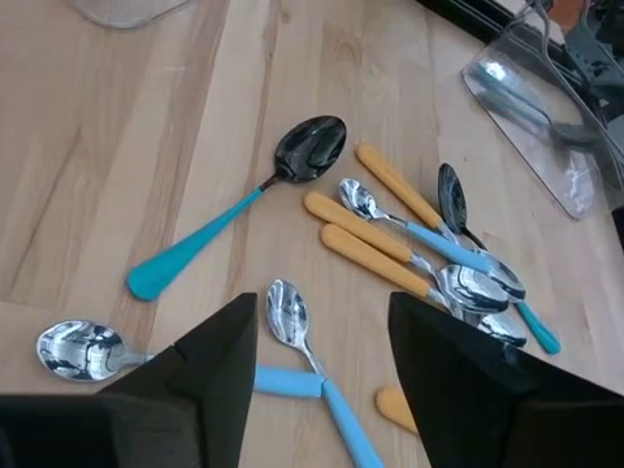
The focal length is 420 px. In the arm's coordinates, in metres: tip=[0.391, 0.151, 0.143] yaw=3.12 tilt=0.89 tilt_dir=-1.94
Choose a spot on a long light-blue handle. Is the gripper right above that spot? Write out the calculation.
Long light-blue handle: at (459, 255)
Where the gripper would land: (194, 378)
Gap right in the image ~ 0.216 m
Gap up in the image ~ 0.112 m
Image right, in the arm's axes = (cos(yaw), sin(yaw)) = (cos(3.12), sin(3.12)) = (-1.000, 0.022)
Image up, in the arm's axes = (-sin(yaw), cos(yaw)) = (-0.022, -1.000)
Move = gap right * image right + gap up * image up = 0.216 * (-1.000, 0.022) + 0.112 * (-0.022, -1.000) = (-0.218, -0.107) m
Target = tip + move = (0.391, 0.151) + (-0.218, -0.107) = (0.173, 0.044) m
Length of the move = sqrt((-0.218)**2 + (-0.107)**2) = 0.243 m
Lined up (within 0.02 m)? 0.243 >= 0.02, so no
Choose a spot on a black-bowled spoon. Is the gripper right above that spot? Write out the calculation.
Black-bowled spoon: at (310, 147)
Where the gripper would land: (194, 378)
Gap right in the image ~ 0.066 m
Gap up in the image ~ 0.167 m
Image right, in the arm's axes = (cos(yaw), sin(yaw)) = (cos(3.12), sin(3.12)) = (-1.000, 0.022)
Image up, in the arm's axes = (-sin(yaw), cos(yaw)) = (-0.022, -1.000)
Move = gap right * image right + gap up * image up = 0.066 * (-1.000, 0.022) + 0.167 * (-0.022, -1.000) = (-0.070, -0.166) m
Target = tip + move = (0.391, 0.151) + (-0.070, -0.166) = (0.321, -0.015) m
Length of the move = sqrt((-0.070)**2 + (-0.166)**2) = 0.180 m
Lined up (within 0.02 m)? 0.180 >= 0.02, so no
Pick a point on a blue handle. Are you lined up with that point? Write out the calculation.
Blue handle: at (546, 339)
Where the gripper would land: (194, 378)
Gap right in the image ~ 0.320 m
Gap up in the image ~ 0.052 m
Image right, in the arm's axes = (cos(yaw), sin(yaw)) = (cos(3.12), sin(3.12)) = (-1.000, 0.022)
Image up, in the arm's axes = (-sin(yaw), cos(yaw)) = (-0.022, -1.000)
Move = gap right * image right + gap up * image up = 0.320 * (-1.000, 0.022) + 0.052 * (-0.022, -1.000) = (-0.321, -0.045) m
Target = tip + move = (0.391, 0.151) + (-0.321, -0.045) = (0.070, 0.106) m
Length of the move = sqrt((-0.321)**2 + (-0.045)**2) = 0.324 m
Lined up (within 0.02 m)? 0.324 >= 0.02, so no
